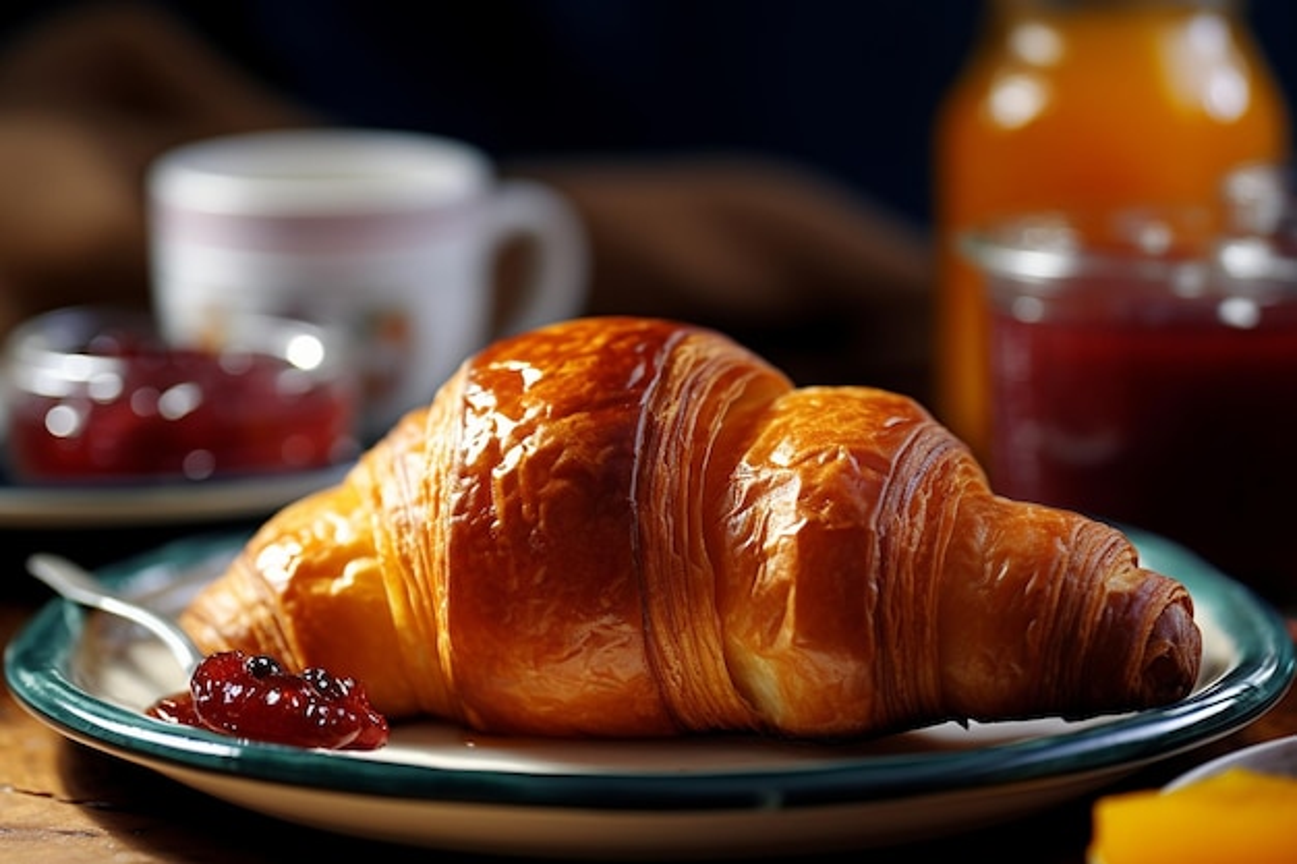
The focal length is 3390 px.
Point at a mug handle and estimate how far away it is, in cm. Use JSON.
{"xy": [550, 257], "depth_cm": 90.2}
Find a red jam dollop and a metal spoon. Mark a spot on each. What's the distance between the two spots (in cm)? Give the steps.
Red jam dollop: pixel (276, 705), depth ≈ 50.5 cm
Metal spoon: pixel (112, 603), depth ≈ 57.0 cm
Offset in the image plane ≈ 3.7 cm
Depth offset = 57.0 − 50.5 = 6.5 cm
Total distance = √(offset in the image plane² + depth offset²) = √(3.7² + 6.5²) = 7.5 cm
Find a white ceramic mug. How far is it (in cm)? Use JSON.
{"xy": [357, 249], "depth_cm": 83.1}
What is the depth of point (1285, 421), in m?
0.642
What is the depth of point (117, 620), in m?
0.578
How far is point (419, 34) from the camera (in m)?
1.206
